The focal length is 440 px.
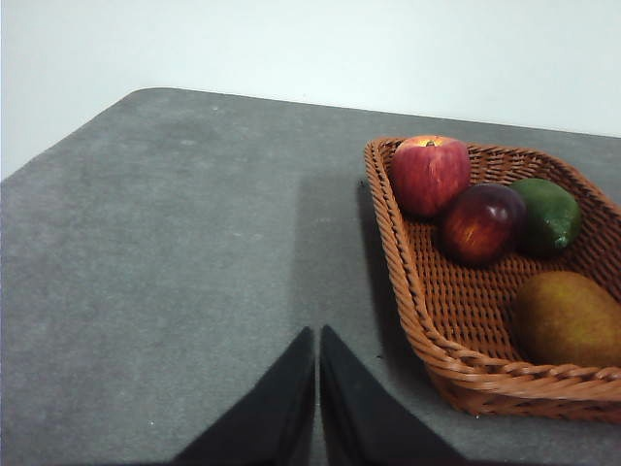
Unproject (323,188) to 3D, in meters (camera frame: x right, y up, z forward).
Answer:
(0.006, 0.046, 0.453)

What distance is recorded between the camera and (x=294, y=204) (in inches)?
16.54

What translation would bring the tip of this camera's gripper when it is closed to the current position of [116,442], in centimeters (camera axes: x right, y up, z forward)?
(-9.6, -6.9, 8.5)

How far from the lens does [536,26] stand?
63.4 cm

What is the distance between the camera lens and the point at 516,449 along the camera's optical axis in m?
0.23

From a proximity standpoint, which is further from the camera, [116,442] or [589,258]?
[589,258]

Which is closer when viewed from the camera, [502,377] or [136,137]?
[502,377]

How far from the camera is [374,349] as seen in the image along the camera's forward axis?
0.897ft

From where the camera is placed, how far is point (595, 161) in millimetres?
610

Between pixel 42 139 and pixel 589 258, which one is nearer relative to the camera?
pixel 589 258

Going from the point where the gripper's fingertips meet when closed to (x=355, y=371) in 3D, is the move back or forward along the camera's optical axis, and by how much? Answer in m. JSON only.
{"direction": "back", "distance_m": 0.028}

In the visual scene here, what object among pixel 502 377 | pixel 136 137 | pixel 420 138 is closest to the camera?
pixel 502 377

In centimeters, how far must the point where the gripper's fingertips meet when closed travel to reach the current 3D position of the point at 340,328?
16.6

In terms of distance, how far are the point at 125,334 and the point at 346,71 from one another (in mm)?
534

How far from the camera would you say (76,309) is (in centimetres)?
27.8

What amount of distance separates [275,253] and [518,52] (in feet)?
1.75

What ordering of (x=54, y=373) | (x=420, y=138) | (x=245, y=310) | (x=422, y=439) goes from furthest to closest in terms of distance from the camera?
1. (x=420, y=138)
2. (x=245, y=310)
3. (x=54, y=373)
4. (x=422, y=439)

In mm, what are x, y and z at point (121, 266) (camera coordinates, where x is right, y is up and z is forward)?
(-141, -24, 317)

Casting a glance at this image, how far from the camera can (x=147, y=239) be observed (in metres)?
0.35

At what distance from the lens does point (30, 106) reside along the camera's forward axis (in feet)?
2.29

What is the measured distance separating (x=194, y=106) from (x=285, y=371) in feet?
1.97

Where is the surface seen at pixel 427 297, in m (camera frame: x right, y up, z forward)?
(0.076, -0.044, 0.306)

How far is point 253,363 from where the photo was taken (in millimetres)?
256

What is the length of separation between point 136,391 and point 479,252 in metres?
0.24

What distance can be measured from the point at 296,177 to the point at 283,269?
163 millimetres

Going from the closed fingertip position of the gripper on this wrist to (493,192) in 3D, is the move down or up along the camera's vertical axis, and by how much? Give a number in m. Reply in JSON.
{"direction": "up", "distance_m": 0.060}

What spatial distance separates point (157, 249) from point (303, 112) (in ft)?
1.28
